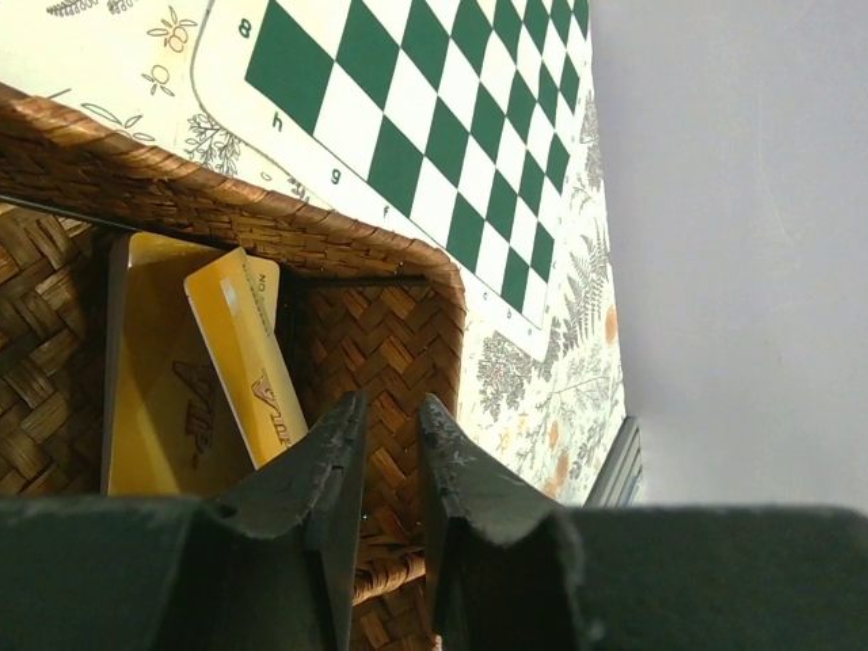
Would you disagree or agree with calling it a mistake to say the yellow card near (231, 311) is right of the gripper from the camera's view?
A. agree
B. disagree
A
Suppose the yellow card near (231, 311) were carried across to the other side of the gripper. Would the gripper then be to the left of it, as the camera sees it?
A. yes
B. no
A
